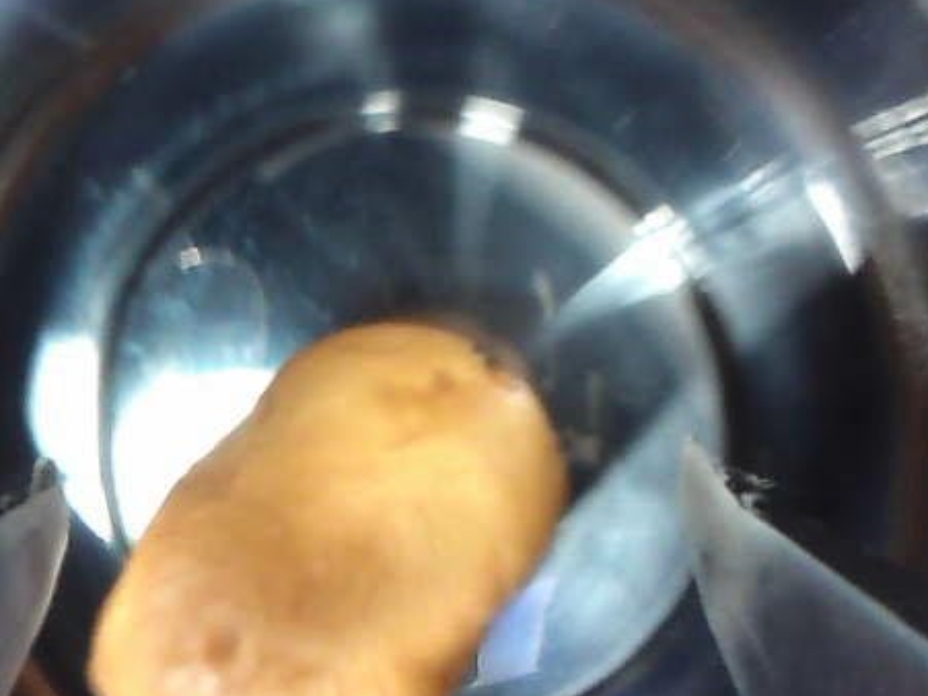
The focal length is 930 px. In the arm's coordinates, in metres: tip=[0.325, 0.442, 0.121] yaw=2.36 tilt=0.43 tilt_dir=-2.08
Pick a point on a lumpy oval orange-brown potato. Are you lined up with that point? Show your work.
Lumpy oval orange-brown potato: pixel (309, 592)
Where the gripper would land: (377, 485)
Offset right in the picture ≈ -0.009 m
Offset up in the picture ≈ -0.014 m
Picture right, in the arm's axes = (cos(yaw), sin(yaw)) = (cos(2.36), sin(2.36)) = (-0.710, 0.704)
Picture up, in the arm's axes = (-sin(yaw), cos(yaw)) = (-0.704, -0.710)
Move = offset right × picture right + offset up × picture up = -0.009 × (-0.710, 0.704) + (-0.014) × (-0.704, -0.710) = (0.016, 0.004) m
Target = tip + move = (0.325, 0.442) + (0.016, 0.004) = (0.341, 0.446) m
Length of the move = √(0.016² + 0.004²) = 0.016 m
Lined up (within 0.02 m)? 0.016 < 0.02, so yes
